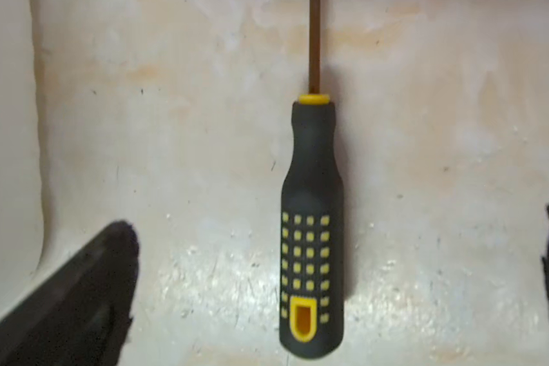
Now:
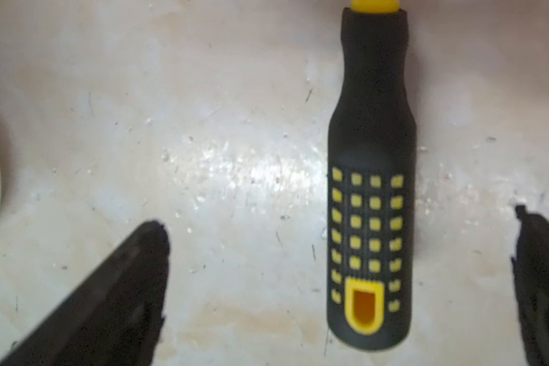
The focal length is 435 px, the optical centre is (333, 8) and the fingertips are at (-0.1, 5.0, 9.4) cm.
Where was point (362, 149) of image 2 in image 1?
[301, 197]
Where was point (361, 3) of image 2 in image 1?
[305, 98]
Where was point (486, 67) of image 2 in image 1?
[391, 143]
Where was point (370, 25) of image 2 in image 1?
[310, 112]
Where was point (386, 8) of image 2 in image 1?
[321, 101]
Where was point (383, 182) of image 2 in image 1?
[315, 220]
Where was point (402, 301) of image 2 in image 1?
[331, 316]
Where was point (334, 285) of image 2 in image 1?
[283, 304]
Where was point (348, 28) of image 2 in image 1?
[296, 115]
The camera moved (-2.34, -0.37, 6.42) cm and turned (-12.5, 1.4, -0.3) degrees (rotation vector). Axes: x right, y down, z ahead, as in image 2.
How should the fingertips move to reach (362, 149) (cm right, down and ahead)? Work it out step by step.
Match in image 1: (301, 197)
Lens distortion: small
With the camera's turn undone = (301, 197) rotated by (12.5, -1.4, 0.3) degrees = (292, 93)
Parallax in x = 292 - 362 = -70 px
Pixels from centre = 292 - 333 = -41 px
Depth = (focal length * move right - pixels from centre * move ahead) / parallax = (435 * (-2.34) - (-41) * 6.42) / (-70) = (-1017.9 - (-263.22)) / (-70) = -754.68 / (-70) = 10.8 cm
Right of the camera ~ 0.7 cm
Down from the camera ~ 3.3 cm
Offset = (right, down, depth) - fingertips = (0.7, 3.3, 10.8) - (-0.1, 5.0, 9.4) = (0.8, -1.7, 1.4) cm
Would closing now pinch that exact spot? no
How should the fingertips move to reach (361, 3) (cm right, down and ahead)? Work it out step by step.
Match in image 1: (305, 98)
Lens distortion: small
With the camera's turn undone = (305, 98) rotated by (12.5, -1.4, 0.3) degrees = (295, 2)
Parallax in x = 295 - 361 = -66 px
Pixels from centre = 295 - 333 = -38 px
Depth = (focal length * move right - pixels from centre * move ahead) / parallax = (435 * (-2.34) - (-38) * 6.42) / (-66) = (-1017.9 - (-243.96)) / (-66) = -773.94 / (-66) = 11.7 cm
Right of the camera = (x - centre x) * depth / focal length = (361 - 333) * 11.7 / 435 = 0.8 cm
Down from the camera = (y - centre y) * depth / focal length = (3 - 8) * 11.7 / 435 = -0.1 cm
Offset = (right, down, depth) - fingertips = (0.8, -0.1, 11.7) - (-0.1, 5.0, 9.4) = (0.9, -5.1, 2.3) cm
Would closing now pinch that exact spot? no
